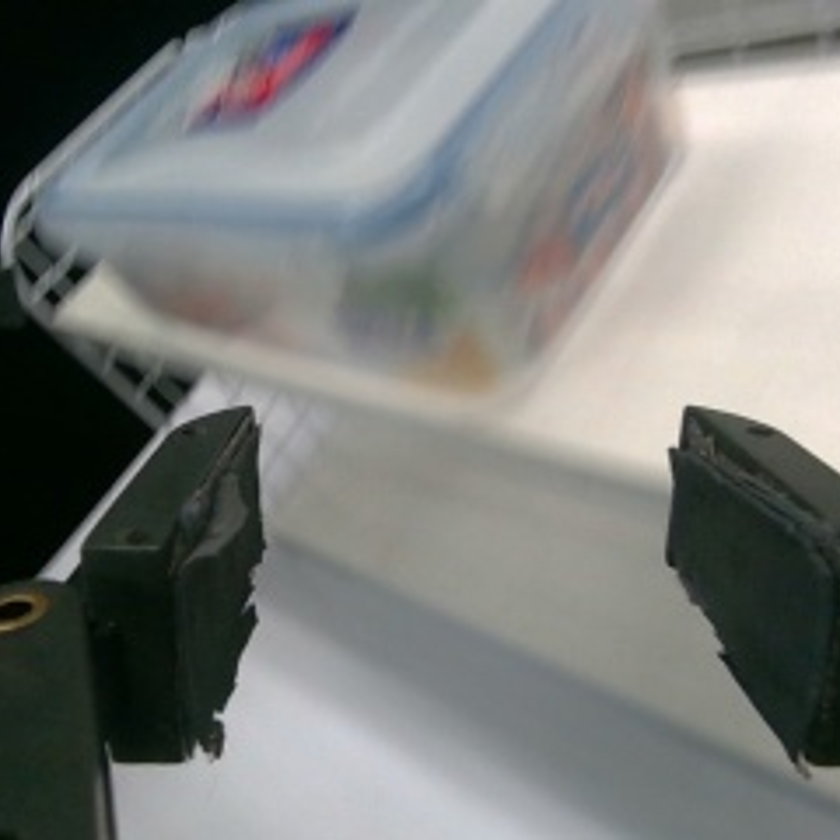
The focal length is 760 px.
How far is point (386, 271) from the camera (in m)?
0.161
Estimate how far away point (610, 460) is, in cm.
17.5
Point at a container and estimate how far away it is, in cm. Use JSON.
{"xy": [358, 190], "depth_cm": 15.4}
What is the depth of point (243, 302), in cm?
23.1
